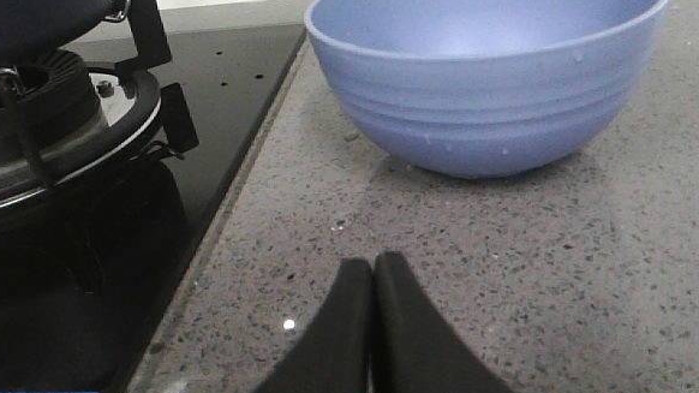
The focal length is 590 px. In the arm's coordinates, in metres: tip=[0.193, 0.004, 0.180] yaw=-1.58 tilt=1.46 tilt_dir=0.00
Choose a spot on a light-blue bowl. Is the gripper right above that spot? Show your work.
Light-blue bowl: pixel (491, 61)
Going straight down, the gripper lands: below the picture
Offset right in the picture ≈ 0.040 m
Offset up in the picture ≈ 0.088 m
Picture right, in the arm's axes = (cos(yaw), sin(yaw)) = (cos(-1.58), sin(-1.58)) = (-0.009, -1.000)
Picture up, in the arm's axes = (-sin(yaw), cos(yaw)) = (1.000, -0.009)
Move = offset right * picture right + offset up * picture up = 0.040 * (-0.009, -1.000) + 0.088 * (1.000, -0.009) = (0.088, -0.041) m
New position = tip + move = (0.193, 0.004) + (0.088, -0.041) = (0.281, -0.037) m
Distance to move = sqrt(0.088^2 + (-0.041)^2) = 0.097 m
Lined up (within 0.02 m)? 0.097 >= 0.02, so no
